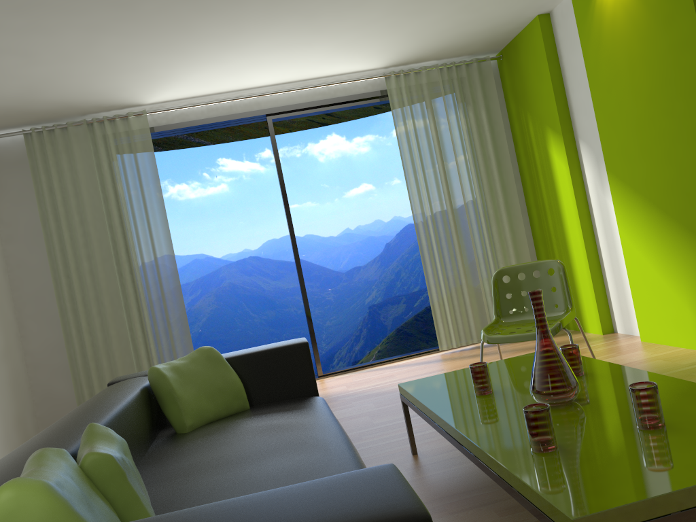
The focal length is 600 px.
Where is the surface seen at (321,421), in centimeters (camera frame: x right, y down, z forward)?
(-11, 65, 245)

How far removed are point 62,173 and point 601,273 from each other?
4.53 meters

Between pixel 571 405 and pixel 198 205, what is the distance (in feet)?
32.8

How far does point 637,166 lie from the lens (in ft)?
13.2

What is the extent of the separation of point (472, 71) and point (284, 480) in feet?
15.4

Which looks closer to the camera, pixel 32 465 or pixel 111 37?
pixel 32 465

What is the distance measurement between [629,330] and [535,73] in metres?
2.24

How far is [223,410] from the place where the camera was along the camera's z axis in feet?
9.18

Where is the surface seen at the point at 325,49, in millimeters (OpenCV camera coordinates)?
(-172, -1645, 4697)

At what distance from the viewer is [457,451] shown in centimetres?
283

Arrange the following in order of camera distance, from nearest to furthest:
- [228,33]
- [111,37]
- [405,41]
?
[111,37] < [228,33] < [405,41]

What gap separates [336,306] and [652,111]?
8386 millimetres

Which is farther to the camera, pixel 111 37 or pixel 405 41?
pixel 405 41

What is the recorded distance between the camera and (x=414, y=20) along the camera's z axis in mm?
4449

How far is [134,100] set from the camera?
4.98 m

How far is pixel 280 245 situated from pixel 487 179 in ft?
21.6

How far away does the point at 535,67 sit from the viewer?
16.6 ft

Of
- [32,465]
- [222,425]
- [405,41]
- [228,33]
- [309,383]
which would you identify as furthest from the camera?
[405,41]

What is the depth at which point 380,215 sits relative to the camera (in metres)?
11.7

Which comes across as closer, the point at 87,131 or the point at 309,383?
the point at 309,383

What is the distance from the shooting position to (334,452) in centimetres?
202

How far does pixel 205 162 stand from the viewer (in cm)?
1135

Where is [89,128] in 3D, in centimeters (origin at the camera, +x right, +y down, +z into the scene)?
(-220, -113, 512)
